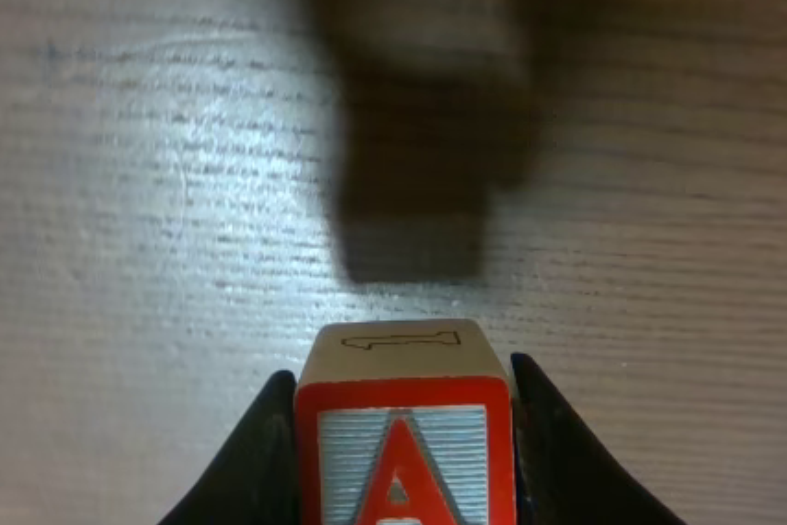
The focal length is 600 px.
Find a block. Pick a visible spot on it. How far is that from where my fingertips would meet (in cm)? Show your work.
Where the fingertips would meet: at (383, 415), depth ≈ 9.5 cm
Block: at (404, 420), depth ≈ 7.7 cm
Ahead = object depth − fingertip depth = 7.7 − 9.5 = -1.8 cm
Right of the fingertips ≈ 0.3 cm
Down from the fingertips ≈ -0.6 cm
Total distance = √(ahead² + right² + down²) = √((-1.8)² + 0.3² + (-0.6)²) = 1.9 cm
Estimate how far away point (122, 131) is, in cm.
10.2
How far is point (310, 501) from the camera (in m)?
0.077
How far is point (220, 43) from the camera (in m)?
0.095
